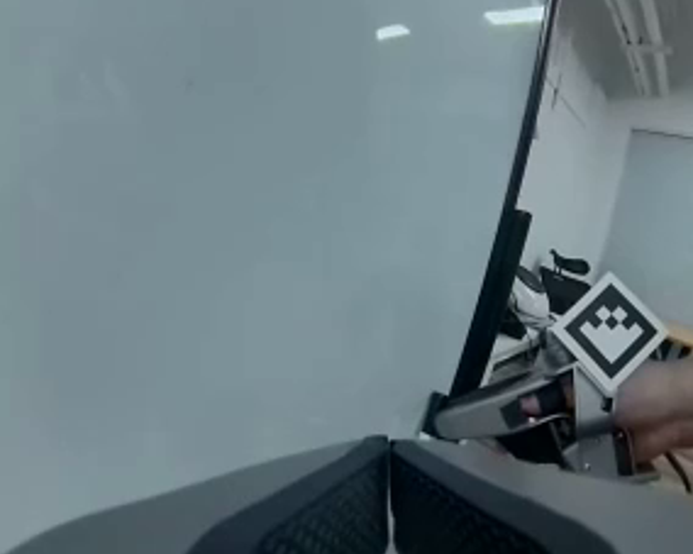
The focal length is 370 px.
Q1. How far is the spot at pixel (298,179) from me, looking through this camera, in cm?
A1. 17.0 centimetres

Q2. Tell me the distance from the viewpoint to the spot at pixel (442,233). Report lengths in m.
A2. 0.260 metres

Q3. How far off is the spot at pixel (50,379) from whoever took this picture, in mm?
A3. 123 millimetres

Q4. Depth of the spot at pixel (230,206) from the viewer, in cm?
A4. 15.2 centimetres

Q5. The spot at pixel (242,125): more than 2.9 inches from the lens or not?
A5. Yep

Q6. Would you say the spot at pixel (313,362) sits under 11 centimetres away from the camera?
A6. Nope

